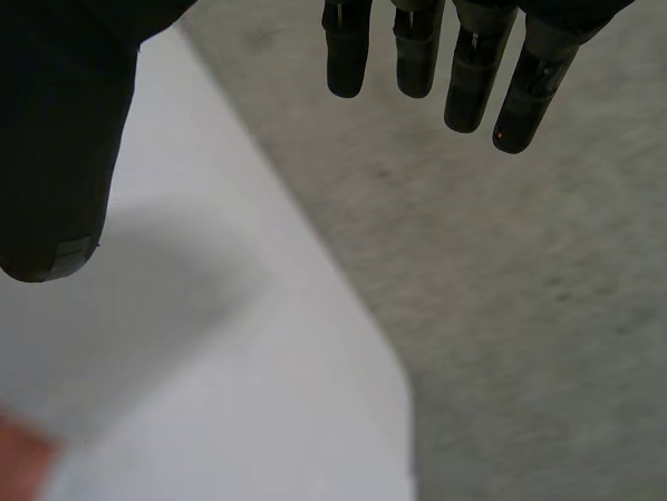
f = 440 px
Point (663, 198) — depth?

0.459 m

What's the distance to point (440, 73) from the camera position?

0.463 m

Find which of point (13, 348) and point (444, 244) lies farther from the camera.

point (444, 244)

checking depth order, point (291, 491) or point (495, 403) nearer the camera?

point (291, 491)

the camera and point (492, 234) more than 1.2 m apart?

no

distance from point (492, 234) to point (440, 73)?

0.187 m

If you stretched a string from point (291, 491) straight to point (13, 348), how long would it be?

0.158 m

